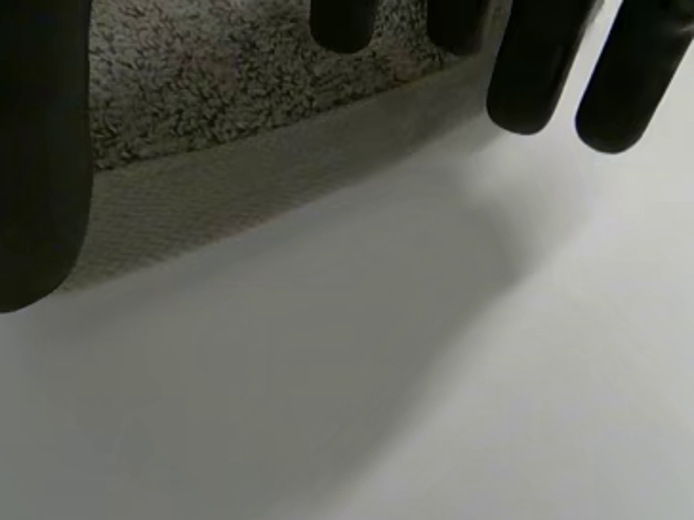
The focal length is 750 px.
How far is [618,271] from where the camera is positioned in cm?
20.5

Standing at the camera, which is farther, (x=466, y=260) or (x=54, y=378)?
(x=466, y=260)

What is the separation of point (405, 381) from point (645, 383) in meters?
0.070

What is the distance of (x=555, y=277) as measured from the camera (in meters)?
0.192

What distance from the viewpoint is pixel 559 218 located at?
204 millimetres

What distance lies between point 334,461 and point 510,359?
2.03 inches

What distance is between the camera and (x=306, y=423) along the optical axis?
141 mm

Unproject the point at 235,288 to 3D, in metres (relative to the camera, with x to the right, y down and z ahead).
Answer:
(-0.022, 0.006, 0.147)

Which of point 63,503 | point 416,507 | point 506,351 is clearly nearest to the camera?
point 63,503

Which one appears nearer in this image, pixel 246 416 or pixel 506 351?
pixel 246 416

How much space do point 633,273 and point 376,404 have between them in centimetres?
9.7

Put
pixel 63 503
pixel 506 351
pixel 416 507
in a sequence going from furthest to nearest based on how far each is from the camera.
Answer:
pixel 506 351
pixel 416 507
pixel 63 503

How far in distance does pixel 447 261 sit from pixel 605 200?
0.228 ft

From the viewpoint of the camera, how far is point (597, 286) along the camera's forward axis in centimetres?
19.7

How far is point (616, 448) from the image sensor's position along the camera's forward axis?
172 millimetres

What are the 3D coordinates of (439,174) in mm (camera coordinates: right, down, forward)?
(23, -22, 191)

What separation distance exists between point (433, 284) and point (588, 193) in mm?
72

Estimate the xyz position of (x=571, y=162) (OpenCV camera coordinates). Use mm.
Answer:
(66, -29, 221)

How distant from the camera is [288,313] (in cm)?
15.0

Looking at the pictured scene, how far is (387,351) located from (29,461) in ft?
0.231

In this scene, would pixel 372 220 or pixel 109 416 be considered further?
pixel 372 220

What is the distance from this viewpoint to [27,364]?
0.409 feet

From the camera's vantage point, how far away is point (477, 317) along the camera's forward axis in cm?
17.2
